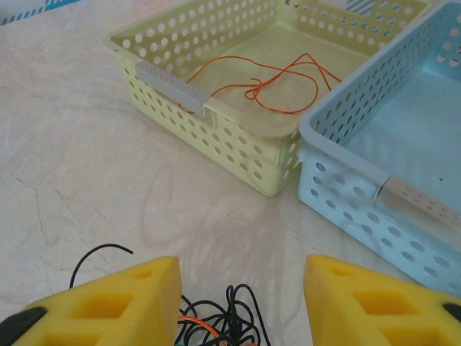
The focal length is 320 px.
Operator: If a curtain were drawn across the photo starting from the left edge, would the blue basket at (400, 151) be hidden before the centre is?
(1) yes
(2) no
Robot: (2) no
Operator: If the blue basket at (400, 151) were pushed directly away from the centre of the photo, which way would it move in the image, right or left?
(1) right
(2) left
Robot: (1) right
